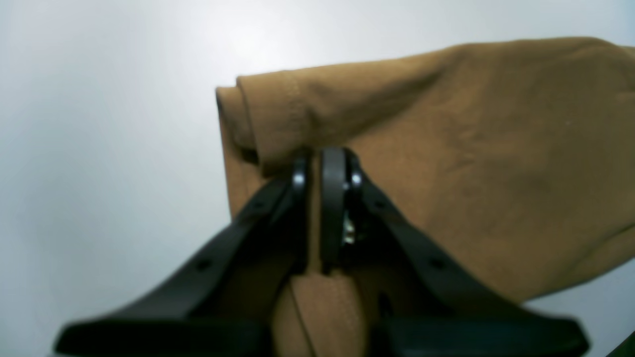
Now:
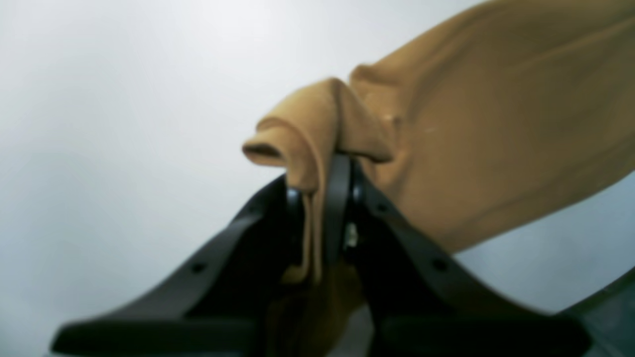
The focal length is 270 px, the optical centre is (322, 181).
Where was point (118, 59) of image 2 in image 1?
out of view
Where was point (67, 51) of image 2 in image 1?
out of view
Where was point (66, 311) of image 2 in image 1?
out of view
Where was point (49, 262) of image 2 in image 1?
out of view
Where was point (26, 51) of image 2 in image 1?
out of view
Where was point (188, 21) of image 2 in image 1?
out of view
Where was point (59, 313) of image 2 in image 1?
out of view
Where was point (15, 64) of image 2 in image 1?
out of view
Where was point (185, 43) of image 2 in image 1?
out of view
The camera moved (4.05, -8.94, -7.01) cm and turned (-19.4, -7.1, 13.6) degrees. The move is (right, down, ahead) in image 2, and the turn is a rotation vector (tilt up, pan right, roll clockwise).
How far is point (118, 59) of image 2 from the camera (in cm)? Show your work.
In image 1: out of view, so can't triangulate
Depth ≈ 12.4 cm
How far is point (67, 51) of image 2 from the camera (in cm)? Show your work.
In image 1: out of view, so can't triangulate
Depth ≈ 12.1 cm
